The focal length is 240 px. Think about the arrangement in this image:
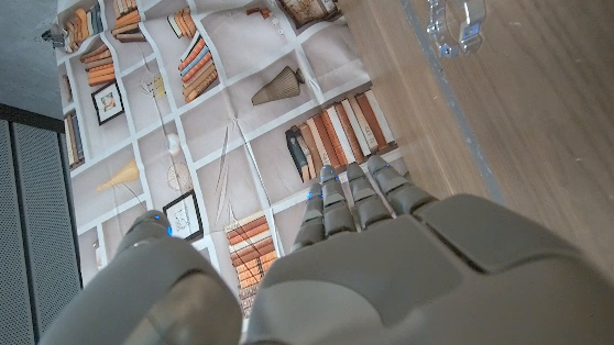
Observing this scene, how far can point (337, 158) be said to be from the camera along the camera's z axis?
0.525 m

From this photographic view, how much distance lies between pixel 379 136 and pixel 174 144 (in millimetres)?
505

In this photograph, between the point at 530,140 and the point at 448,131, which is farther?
the point at 448,131

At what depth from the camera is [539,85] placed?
14.9 centimetres

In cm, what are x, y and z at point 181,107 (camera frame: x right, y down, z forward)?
(-33.1, -15.8, 64.1)

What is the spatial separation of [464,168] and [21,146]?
1778mm

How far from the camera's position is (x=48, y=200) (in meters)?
1.182

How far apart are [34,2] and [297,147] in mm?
1076

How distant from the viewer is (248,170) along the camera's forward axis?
56.6cm

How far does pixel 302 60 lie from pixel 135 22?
550 millimetres

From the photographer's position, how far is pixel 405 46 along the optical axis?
30.9 centimetres

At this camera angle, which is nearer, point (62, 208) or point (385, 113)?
point (385, 113)

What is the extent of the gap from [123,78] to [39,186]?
939 millimetres

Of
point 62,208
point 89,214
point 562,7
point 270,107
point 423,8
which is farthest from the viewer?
point 62,208

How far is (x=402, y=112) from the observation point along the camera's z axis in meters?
0.409

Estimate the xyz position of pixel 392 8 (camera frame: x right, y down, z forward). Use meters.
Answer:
(0.107, -0.190, 0.309)

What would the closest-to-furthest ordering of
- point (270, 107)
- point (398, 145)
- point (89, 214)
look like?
point (398, 145) → point (270, 107) → point (89, 214)

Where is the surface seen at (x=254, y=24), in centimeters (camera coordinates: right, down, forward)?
(-13.0, -33.7, 60.7)

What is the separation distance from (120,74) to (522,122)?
0.912 metres

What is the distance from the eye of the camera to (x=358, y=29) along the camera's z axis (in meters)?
0.497

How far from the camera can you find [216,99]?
0.619 meters

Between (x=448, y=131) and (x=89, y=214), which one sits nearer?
(x=448, y=131)

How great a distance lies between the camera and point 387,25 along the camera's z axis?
0.341 metres
